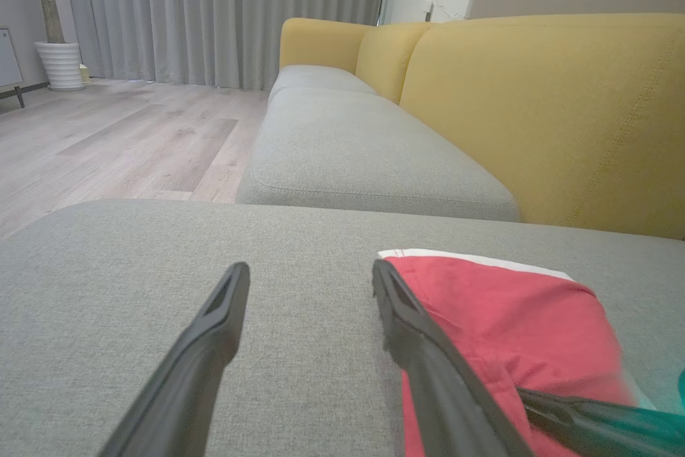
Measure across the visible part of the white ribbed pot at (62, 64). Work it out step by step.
Real size ≈ 28.2 cm
Opposite edges: (44, 67), (80, 63)
Size in pixels = √((80 - 44)² + (67 - 63)²) = 36 px
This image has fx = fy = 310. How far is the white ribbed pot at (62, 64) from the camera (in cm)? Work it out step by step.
Distance = focal length × real size / size in pixels = 310 × 28.2 / 36 = 242.8 cm
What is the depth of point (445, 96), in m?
1.044
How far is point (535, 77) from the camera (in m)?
0.651
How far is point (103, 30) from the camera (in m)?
3.048
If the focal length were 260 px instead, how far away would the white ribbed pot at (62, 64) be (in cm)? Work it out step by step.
Distance = focal length × real size / size in pixels = 260 × 28.2 / 36 = 203.7 cm
